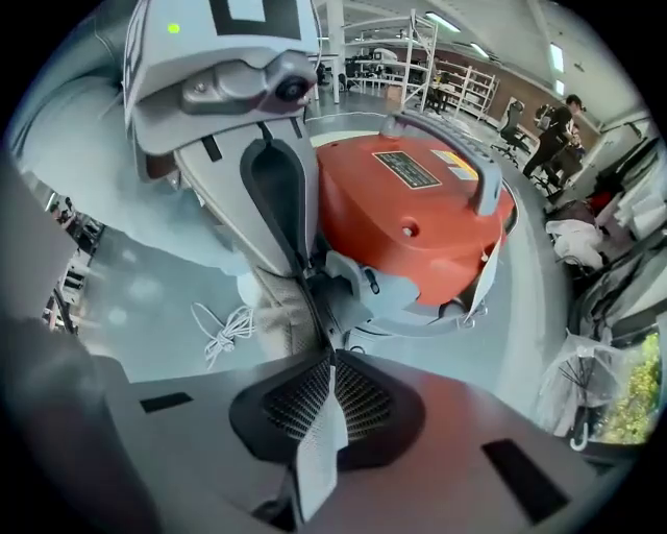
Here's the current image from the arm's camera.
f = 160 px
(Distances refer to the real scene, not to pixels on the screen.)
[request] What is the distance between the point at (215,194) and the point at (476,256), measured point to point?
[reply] 20.3 cm.
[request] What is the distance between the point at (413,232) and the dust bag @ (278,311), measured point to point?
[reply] 12.5 cm.
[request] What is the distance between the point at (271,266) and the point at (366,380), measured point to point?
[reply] 9.7 cm.
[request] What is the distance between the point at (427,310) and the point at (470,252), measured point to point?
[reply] 9.0 cm.
